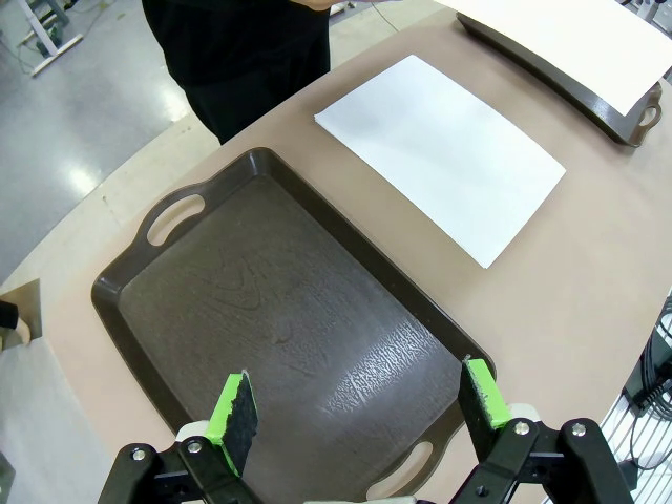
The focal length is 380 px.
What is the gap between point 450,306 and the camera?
403 millimetres

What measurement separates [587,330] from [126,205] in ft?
5.598

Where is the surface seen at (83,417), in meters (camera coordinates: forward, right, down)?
(1.174, -0.998, 0.635)

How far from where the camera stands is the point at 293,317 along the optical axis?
0.399m

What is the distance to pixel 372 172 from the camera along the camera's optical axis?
0.465 metres

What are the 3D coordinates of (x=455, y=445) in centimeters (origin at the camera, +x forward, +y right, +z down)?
(34.9, 12.6, 19.7)

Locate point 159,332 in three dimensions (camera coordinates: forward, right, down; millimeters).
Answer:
(396, -201, 86)

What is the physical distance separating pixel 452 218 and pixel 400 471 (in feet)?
0.958

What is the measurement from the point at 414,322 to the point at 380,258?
77 mm

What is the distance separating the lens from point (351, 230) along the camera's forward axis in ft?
1.356

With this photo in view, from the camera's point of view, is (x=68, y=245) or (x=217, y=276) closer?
(x=217, y=276)

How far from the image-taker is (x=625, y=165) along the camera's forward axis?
1.540 ft

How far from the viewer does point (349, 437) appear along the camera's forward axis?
1.158 feet

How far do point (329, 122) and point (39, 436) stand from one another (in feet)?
5.607

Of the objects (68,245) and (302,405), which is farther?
(68,245)

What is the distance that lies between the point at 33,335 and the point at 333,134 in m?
1.636

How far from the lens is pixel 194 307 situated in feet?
1.329

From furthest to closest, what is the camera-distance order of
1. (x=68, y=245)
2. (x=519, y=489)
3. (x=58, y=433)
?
1. (x=68, y=245)
2. (x=58, y=433)
3. (x=519, y=489)

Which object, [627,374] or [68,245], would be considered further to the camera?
[68,245]

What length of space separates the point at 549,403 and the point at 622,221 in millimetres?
289

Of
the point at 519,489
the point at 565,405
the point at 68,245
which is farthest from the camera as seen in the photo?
the point at 68,245

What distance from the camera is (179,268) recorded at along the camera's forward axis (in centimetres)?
42.2

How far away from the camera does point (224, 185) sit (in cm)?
45.0
